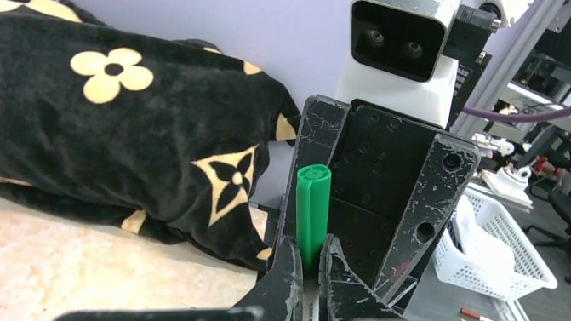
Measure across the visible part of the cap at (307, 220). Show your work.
Actual size ≈ 1.1 cm
Edge pixels: (295, 220), (327, 220)
Size in pixels = 327 - 295 = 32 px
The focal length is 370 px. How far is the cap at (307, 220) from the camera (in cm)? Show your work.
Distance from the camera = focal length * actual size / size in pixels = 370 * 1.1 / 32 = 12.7 cm
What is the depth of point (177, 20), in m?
0.667
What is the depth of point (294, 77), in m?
0.720
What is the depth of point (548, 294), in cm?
282.9
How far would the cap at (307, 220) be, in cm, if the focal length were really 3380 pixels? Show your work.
Distance from the camera = focal length * actual size / size in pixels = 3380 * 1.1 / 32 = 116.2 cm
